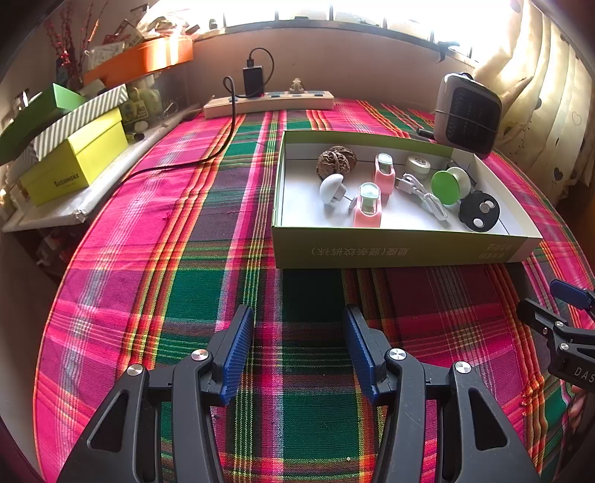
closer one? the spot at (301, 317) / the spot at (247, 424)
Comparing the spot at (301, 317) with the spot at (247, 424), the nearer to the camera is the spot at (247, 424).
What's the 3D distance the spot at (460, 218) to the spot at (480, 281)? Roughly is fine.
Straight-line distance, the spot at (460, 218) to the spot at (480, 281): 6 centimetres.
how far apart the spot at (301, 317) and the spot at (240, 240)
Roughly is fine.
The distance from the spot at (301, 317) to the spot at (240, 240) is 7 centimetres.
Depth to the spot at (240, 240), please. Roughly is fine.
The spot at (240, 240) is at a depth of 16 centimetres.
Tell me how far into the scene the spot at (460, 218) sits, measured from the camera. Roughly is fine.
From where the picture was taken, the spot at (460, 218) is about 17 centimetres away.
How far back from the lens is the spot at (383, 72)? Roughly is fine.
In this image, the depth of the spot at (383, 72) is roughly 43 centimetres.
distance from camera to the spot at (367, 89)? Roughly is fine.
The z-distance from the camera to the spot at (367, 89) is 47 centimetres.
